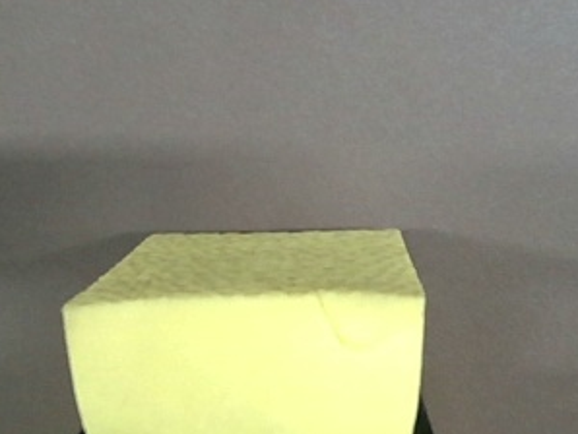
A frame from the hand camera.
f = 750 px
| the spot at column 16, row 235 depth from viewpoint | 20.5 centimetres. |
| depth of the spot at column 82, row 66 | 19.3 centimetres. |
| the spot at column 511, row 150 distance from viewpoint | 18.9 centimetres. |
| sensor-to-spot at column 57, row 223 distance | 20.3 centimetres. |
